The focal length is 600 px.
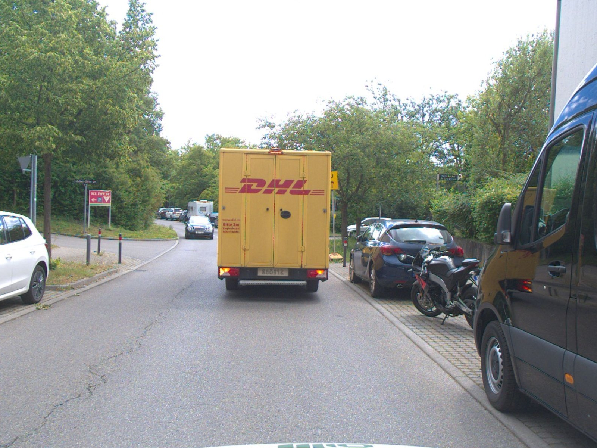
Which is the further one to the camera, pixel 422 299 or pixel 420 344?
pixel 422 299

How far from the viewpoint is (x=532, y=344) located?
4.27 metres

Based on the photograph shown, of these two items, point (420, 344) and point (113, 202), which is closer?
point (420, 344)

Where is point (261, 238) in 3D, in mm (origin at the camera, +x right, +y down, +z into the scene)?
(-684, 250, 10932)

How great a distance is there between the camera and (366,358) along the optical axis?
6.68 meters

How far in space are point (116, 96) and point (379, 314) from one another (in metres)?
7.65

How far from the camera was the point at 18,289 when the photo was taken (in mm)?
9141

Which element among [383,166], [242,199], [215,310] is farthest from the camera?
[383,166]

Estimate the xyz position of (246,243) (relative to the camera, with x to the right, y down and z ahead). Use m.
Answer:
(-0.94, 0.33, 10.88)

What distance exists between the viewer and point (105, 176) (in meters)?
33.7

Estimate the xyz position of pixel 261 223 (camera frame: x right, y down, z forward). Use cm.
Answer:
(-68, -2, 1092)

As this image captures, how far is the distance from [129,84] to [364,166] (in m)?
11.2

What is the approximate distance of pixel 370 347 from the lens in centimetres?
726

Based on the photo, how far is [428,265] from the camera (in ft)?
29.8

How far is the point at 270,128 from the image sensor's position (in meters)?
26.5

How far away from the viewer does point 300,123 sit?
23.8 m

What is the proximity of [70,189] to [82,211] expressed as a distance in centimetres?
190

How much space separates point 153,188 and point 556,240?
3572 centimetres

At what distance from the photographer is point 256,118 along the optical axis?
88.7 feet

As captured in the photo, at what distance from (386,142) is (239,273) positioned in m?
14.2

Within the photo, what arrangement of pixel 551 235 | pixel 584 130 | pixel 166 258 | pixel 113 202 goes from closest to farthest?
pixel 584 130 → pixel 551 235 → pixel 166 258 → pixel 113 202

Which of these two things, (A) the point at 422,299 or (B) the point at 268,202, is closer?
(A) the point at 422,299

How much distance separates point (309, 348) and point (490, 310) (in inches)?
98.4
